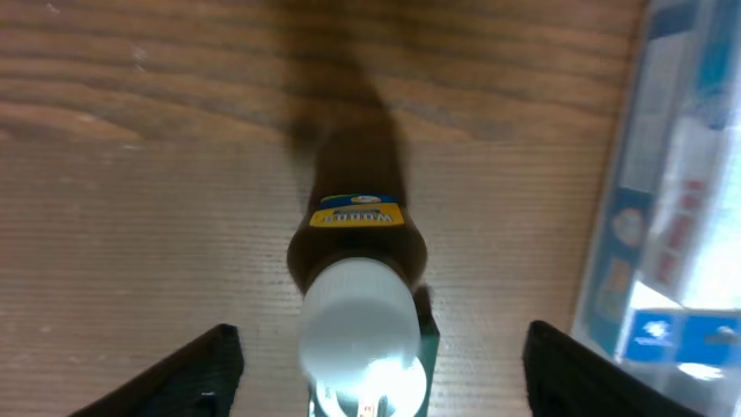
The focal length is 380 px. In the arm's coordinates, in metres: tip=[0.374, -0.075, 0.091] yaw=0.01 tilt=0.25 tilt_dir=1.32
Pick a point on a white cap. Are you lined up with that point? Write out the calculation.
White cap: pixel (359, 312)
Spot straight below the gripper: (369, 342)
Gap right in the image ≈ -0.003 m
Gap up in the image ≈ 0.012 m
Image right, in the arm's axes = (cos(yaw), sin(yaw)) = (cos(0.01), sin(0.01)) = (1.000, 0.010)
Image up, in the arm's axes = (-sin(yaw), cos(yaw)) = (-0.010, 1.000)
Move = gap right × image right + gap up × image up = -0.003 × (1.000, 0.010) + 0.012 × (-0.010, 1.000) = (-0.003, 0.012) m
Target = tip + move = (0.374, -0.075) + (-0.003, 0.012) = (0.371, -0.063) m
Length of the move = √((-0.003)² + 0.012²) = 0.012 m
Lined up (within 0.02 m)? 0.012 < 0.02, so yes
